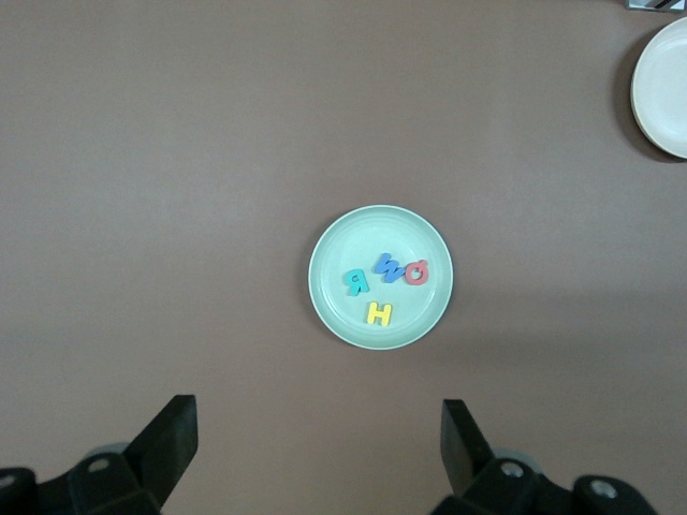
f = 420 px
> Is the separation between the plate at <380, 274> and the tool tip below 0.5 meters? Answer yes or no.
Yes.
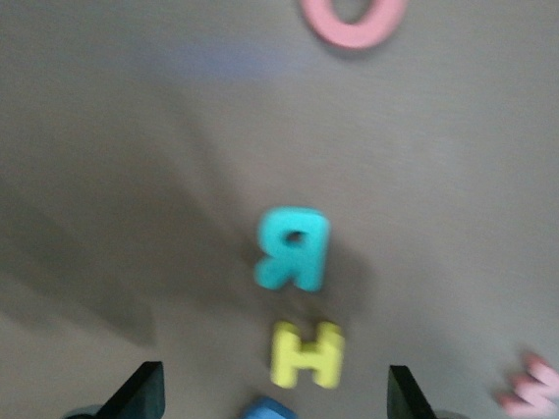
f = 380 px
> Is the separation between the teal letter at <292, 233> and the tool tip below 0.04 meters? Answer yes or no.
No.
